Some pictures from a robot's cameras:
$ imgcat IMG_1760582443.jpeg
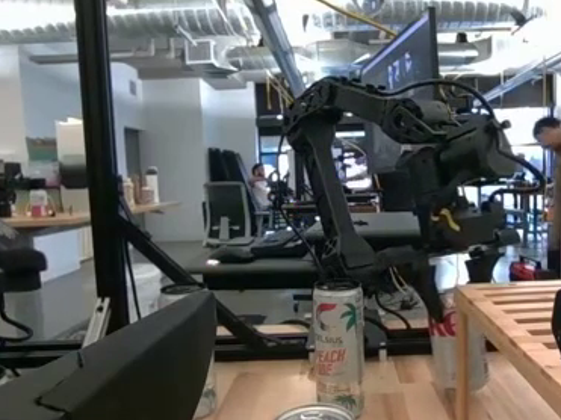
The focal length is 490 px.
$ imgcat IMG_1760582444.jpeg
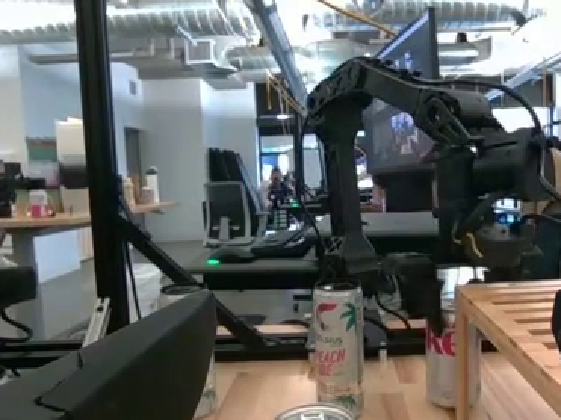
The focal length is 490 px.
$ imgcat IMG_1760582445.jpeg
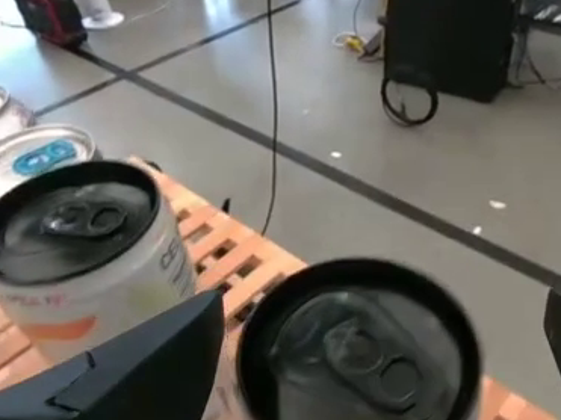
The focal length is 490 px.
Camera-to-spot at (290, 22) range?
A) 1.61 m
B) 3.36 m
B

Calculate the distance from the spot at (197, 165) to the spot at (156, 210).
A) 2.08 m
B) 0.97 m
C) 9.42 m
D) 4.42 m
A

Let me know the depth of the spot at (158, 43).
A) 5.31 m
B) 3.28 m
B

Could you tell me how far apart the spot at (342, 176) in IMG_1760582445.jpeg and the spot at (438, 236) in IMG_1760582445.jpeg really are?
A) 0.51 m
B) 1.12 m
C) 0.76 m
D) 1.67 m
A

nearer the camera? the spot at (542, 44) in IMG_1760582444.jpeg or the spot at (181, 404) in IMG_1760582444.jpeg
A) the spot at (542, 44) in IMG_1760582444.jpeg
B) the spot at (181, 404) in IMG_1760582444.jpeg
B

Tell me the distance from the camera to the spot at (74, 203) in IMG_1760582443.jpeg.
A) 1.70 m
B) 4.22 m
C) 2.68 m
C

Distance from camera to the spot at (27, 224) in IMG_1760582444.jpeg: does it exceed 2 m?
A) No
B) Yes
B

